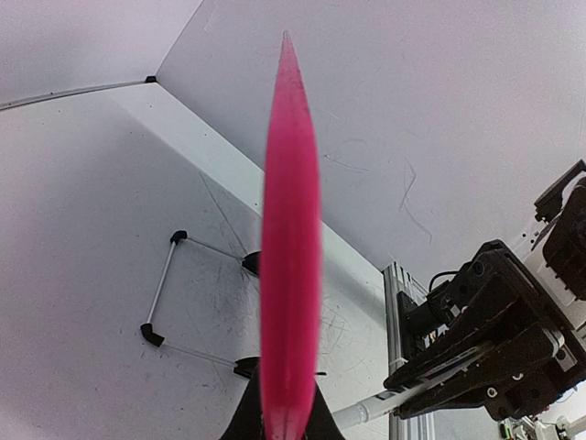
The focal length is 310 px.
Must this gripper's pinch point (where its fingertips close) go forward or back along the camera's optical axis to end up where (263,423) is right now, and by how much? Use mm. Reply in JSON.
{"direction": "back", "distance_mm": 31}

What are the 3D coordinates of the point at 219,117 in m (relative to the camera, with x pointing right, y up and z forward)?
(-0.152, 0.223, 0.688)

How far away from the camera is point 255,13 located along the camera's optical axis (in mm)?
575

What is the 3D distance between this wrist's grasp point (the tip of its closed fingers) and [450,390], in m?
0.076

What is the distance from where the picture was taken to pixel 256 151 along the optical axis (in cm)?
69.5

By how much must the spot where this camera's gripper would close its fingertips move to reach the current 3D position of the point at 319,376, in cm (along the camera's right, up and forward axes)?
(4.3, -15.7, 27.1)

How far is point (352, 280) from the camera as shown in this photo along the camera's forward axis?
597mm

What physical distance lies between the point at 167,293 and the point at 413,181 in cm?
55.9

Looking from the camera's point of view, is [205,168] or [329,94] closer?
[205,168]

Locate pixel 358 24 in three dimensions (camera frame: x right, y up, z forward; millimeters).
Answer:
(150, 387, 544)

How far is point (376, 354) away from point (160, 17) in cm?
75.8

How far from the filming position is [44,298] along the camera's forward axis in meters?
0.210

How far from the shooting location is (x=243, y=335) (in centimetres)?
33.9

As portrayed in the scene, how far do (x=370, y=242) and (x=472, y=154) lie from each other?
0.320 metres

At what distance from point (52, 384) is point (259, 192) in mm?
481

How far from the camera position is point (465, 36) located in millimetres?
499

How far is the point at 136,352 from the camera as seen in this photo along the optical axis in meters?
0.242

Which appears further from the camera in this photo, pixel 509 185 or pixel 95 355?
pixel 509 185

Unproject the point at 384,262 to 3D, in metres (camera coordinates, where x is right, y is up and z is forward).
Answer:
(0.247, -0.120, 0.746)

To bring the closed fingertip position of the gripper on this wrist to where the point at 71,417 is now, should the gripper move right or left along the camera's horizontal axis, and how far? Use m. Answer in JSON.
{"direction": "left", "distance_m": 0.162}

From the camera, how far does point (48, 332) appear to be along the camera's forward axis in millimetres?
195

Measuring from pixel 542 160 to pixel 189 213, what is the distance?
75.9 cm

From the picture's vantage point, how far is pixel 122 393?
20.5cm

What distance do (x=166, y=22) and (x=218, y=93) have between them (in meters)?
0.206

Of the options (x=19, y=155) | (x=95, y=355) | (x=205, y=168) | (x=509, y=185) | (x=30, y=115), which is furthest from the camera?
(x=509, y=185)

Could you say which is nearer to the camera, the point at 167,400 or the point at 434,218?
the point at 167,400

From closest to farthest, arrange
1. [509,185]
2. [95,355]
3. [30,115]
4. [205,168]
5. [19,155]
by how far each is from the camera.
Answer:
[95,355], [19,155], [30,115], [205,168], [509,185]
